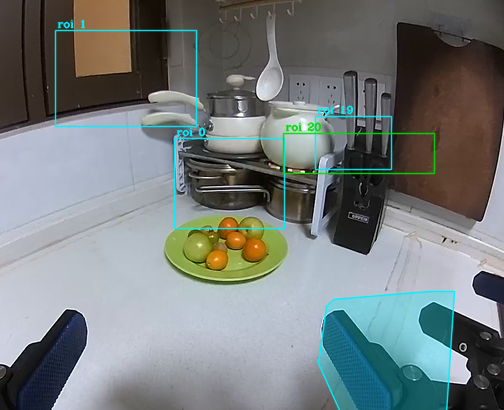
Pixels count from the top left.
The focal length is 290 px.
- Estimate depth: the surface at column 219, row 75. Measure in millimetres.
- Approximately 724 millimeters.
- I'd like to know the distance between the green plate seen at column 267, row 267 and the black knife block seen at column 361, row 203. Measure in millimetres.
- ~225 millimeters
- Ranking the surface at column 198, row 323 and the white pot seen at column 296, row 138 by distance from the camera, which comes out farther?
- The white pot seen at column 296, row 138 lies farther out.
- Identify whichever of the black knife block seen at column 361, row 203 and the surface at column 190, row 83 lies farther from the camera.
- Looks like the surface at column 190, row 83.
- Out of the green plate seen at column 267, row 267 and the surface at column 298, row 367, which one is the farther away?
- Probably the green plate seen at column 267, row 267.
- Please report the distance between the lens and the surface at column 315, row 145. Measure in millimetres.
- 538 millimeters from the camera.
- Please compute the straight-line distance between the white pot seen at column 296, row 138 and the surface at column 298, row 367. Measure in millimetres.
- Roughly 395 millimeters.
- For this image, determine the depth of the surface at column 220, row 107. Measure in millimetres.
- The camera is 649 millimeters from the surface at column 220, row 107.
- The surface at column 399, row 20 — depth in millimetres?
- Maybe 497 millimeters.
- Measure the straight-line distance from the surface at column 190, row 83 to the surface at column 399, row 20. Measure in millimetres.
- Estimated: 569 millimeters.
